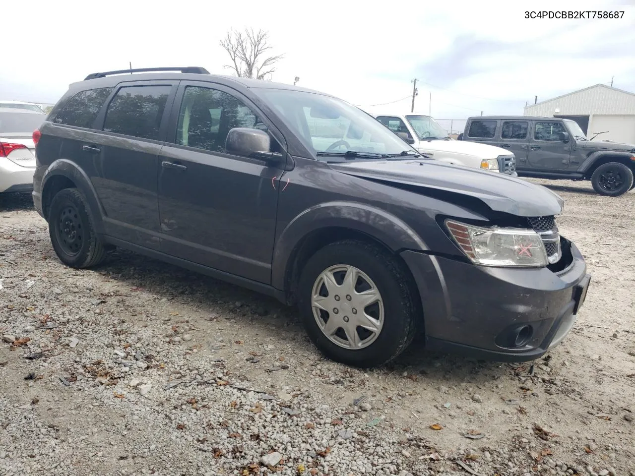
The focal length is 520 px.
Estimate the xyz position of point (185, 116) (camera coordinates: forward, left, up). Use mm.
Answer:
(4004, 1024, 943)

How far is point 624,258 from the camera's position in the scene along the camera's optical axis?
21.2ft

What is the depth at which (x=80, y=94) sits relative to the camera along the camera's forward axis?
4.95 metres

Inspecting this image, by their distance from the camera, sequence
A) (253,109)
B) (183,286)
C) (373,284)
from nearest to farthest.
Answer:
1. (373,284)
2. (253,109)
3. (183,286)

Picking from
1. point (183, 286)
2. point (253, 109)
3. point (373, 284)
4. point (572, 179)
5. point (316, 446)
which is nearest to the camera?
point (316, 446)

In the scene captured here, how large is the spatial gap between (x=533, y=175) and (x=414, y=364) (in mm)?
12035

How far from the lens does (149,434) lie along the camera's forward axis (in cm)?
252

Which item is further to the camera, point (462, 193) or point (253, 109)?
point (253, 109)

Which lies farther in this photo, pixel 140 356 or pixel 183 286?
pixel 183 286

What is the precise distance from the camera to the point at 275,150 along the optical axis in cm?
346

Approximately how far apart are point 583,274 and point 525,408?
2.97ft

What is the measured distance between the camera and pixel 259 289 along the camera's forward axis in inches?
142

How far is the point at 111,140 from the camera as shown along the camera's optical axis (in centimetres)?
443

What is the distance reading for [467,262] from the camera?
2730 millimetres

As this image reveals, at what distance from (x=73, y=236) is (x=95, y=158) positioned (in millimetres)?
861

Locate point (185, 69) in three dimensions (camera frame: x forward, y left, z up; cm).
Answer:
(429, 110, 140)

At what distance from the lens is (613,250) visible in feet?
22.5

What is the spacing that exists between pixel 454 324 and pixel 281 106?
75.7 inches

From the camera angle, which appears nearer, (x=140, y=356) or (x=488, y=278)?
(x=488, y=278)

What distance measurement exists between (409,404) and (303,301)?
3.03 ft

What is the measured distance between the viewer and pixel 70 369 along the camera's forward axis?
3.09 m

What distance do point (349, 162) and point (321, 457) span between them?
1.83m

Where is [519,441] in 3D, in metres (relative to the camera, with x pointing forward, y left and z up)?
(2.59, -1.02, -1.02)
